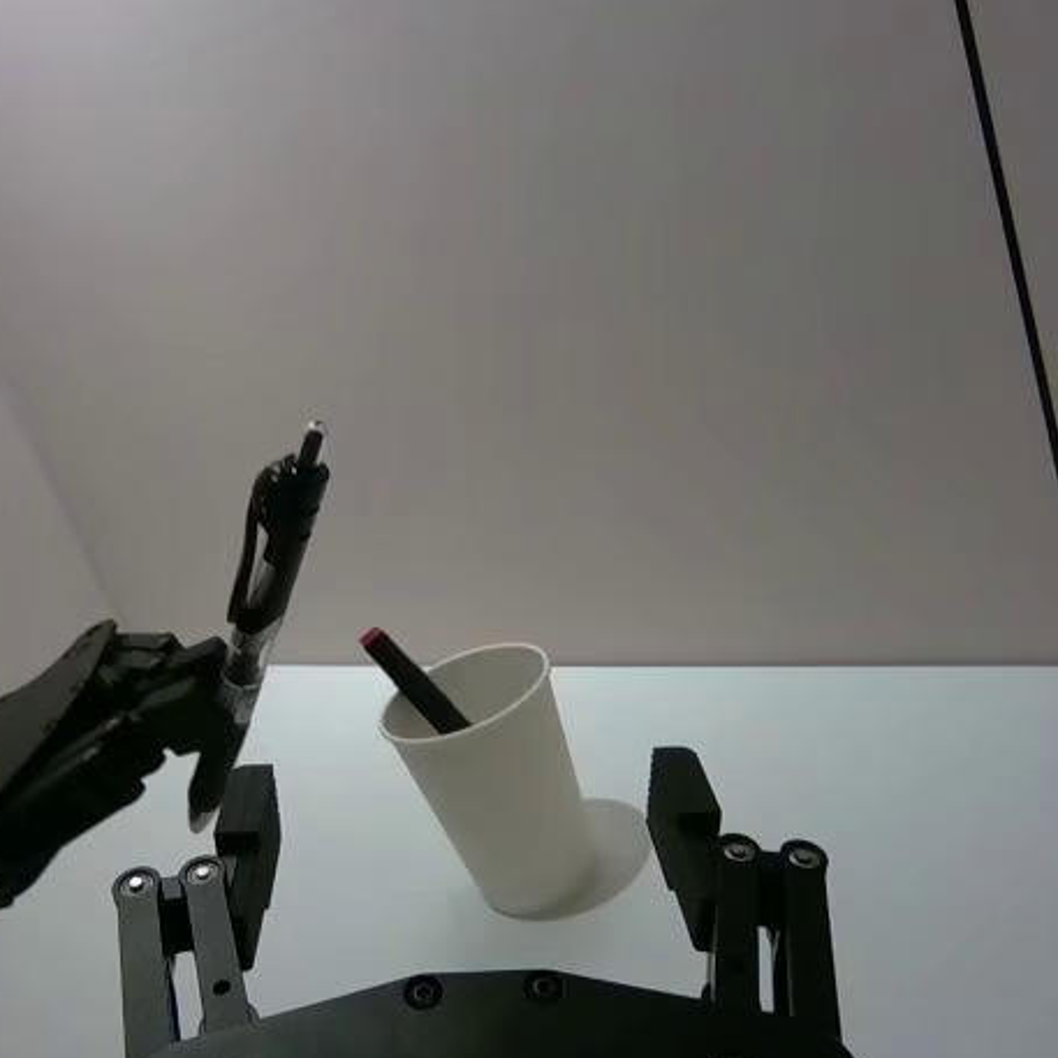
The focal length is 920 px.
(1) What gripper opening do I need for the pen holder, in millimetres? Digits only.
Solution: 70
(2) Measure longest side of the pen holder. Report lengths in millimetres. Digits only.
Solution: 130
